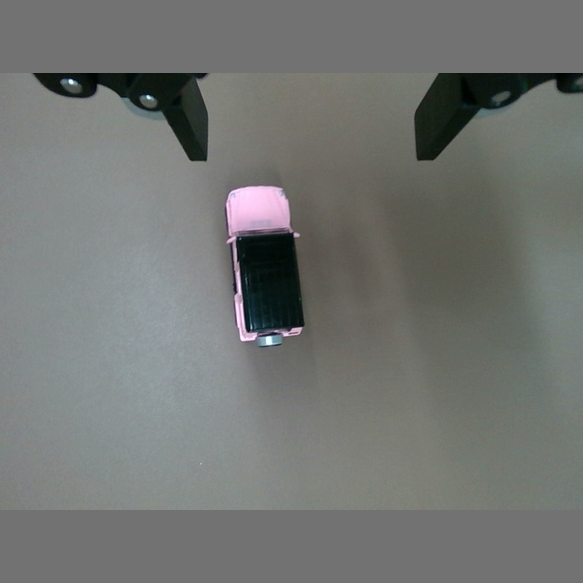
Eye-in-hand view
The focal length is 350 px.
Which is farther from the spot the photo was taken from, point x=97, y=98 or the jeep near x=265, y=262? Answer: point x=97, y=98
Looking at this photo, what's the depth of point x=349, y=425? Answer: 11.7 inches
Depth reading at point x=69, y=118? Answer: 11.4 inches
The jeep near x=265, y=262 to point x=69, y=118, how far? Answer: 8.2 inches
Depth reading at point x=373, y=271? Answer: 12.5 inches
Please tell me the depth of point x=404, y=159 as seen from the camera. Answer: 13.4 inches
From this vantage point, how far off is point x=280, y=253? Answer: 10.2 inches
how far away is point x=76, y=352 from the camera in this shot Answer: 10.5 inches
